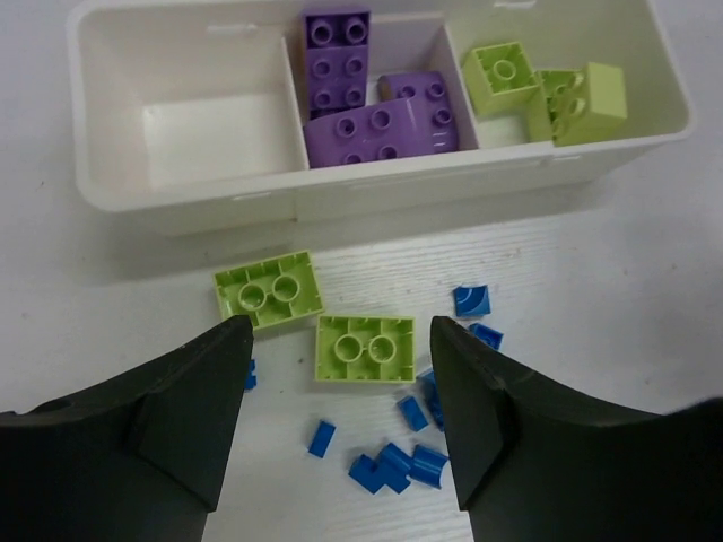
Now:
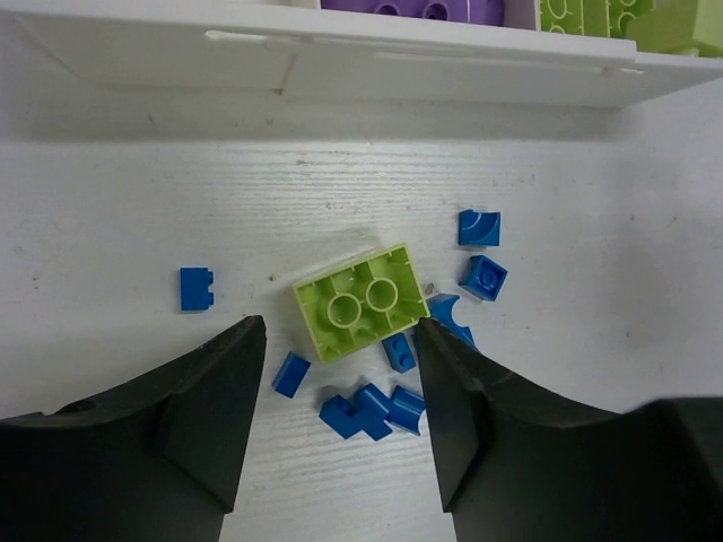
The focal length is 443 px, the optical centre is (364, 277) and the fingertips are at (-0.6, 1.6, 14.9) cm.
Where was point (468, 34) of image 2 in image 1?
[414, 164]
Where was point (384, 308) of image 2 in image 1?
[384, 360]
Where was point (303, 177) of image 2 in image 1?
[319, 279]
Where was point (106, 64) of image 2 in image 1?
[175, 225]
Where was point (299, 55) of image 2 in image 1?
[297, 198]
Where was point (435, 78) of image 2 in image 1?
[407, 192]
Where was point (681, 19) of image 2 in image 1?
[585, 119]
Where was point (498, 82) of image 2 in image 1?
[461, 186]
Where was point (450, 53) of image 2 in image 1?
[405, 178]
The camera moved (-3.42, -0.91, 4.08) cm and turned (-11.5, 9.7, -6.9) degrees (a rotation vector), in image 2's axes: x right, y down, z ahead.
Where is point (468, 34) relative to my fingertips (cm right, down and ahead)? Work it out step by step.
Match in image 1: (414, 164)
Lens distortion: small
Corrected for the turn = (414, 164) rotated by (11.5, -9.7, 6.9) degrees = (359, 67)
Disparity in x = 359 - 468 = -109 px
Pixels from centre = 359 - 364 = -5 px
Depth = (focal length * move right - pixels from centre * move ahead) / disparity = (443 * (-3.42) - (-5) * 4.08) / (-109) = (-1515.06 - (-20.4)) / (-109) = -1494.66 / (-109) = 13.7 cm
Right of the camera = (x - centre x) * depth / focal length = (468 - 364) * 13.7 / 443 = 3.2 cm
Down from the camera = (y - centre y) * depth / focal length = (34 - 277) * 13.7 / 443 = -7.5 cm
Offset = (right, down, depth) - fingertips = (3.2, -7.5, 13.7) - (-0.6, 1.6, 14.9) = (3.8, -9.1, -1.2) cm
If I closed now, would that point be between the fingertips? no
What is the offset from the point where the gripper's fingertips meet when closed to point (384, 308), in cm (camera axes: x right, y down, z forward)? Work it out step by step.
Match in image 1: (384, 360)
Lens distortion: small
Corrected for the turn = (384, 360) rotated by (11.5, -9.7, 6.9) degrees = (304, 268)
Disparity in x = 304 - 384 = -80 px
Pixels from centre = 304 - 364 = -60 px
Depth = (focal length * move right - pixels from centre * move ahead) / disparity = (443 * (-3.42) - (-60) * 4.08) / (-80) = (-1515.06 - (-244.8)) / (-80) = -1270.26 / (-80) = 15.9 cm
Right of the camera = (x - centre x) * depth / focal length = (384 - 364) * 15.9 / 443 = 0.7 cm
Down from the camera = (y - centre y) * depth / focal length = (308 - 277) * 15.9 / 443 = 1.1 cm
Offset = (right, down, depth) - fingertips = (0.7, 1.1, 15.9) - (-0.6, 1.6, 14.9) = (1.3, -0.5, 1.0) cm
If I closed now, would that point be between the fingertips? maybe
